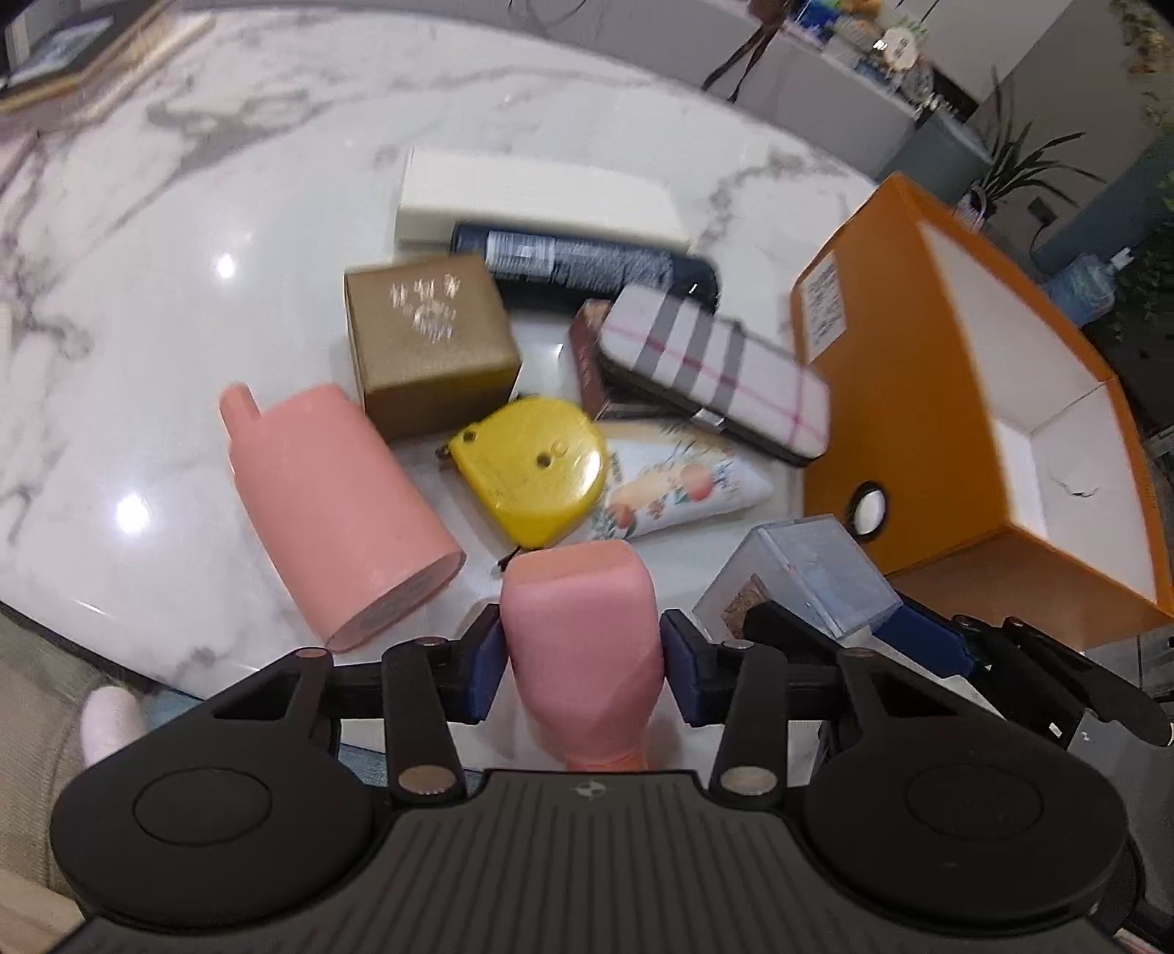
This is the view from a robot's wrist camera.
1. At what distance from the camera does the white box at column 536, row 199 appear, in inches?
Approximately 10.0 inches.
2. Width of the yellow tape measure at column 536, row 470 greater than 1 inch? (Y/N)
Y.
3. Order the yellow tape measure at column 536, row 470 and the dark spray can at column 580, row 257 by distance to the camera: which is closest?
The yellow tape measure.
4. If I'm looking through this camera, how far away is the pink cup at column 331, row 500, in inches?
Approximately 5.8 inches.
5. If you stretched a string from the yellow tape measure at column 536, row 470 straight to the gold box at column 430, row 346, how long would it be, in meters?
Approximately 0.060 meters.
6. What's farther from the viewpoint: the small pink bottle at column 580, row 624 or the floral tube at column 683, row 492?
The floral tube.
